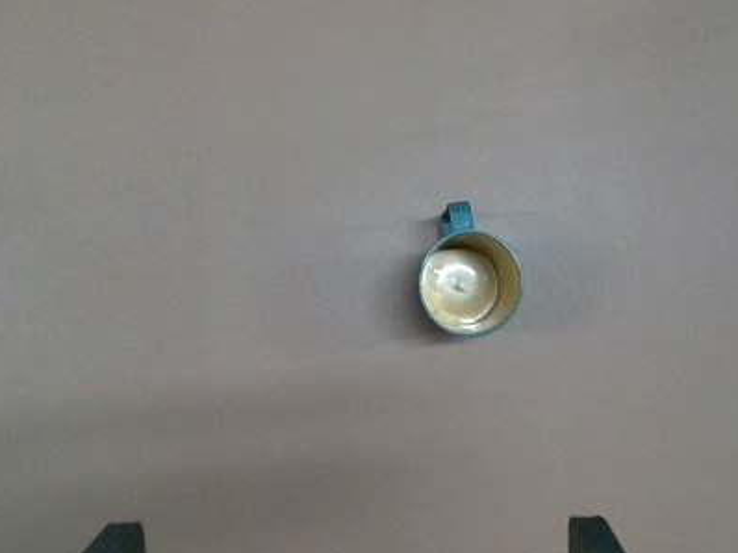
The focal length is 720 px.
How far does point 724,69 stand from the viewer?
2.106 ft

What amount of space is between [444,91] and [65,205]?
355 mm

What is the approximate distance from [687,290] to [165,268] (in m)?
0.470

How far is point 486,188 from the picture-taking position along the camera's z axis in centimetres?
64.5

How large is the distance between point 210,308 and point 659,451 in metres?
0.423

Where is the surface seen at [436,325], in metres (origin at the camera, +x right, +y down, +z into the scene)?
(0.061, 0.044, 0.642)

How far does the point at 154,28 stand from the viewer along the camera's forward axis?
65.7cm

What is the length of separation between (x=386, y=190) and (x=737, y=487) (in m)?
0.415

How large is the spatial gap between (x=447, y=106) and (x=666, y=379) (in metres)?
0.317

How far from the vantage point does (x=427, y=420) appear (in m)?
0.640

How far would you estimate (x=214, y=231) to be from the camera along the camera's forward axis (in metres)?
0.651

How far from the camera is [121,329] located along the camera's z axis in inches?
25.59

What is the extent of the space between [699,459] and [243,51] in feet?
1.818

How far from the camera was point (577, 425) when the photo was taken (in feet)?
2.087

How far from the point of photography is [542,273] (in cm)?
64.1

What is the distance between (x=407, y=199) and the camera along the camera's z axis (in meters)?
0.646

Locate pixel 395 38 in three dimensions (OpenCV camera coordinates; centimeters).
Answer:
(2.5, -21.7, 65.1)

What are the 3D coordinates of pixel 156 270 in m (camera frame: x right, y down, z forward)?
(-0.189, -0.006, 0.651)
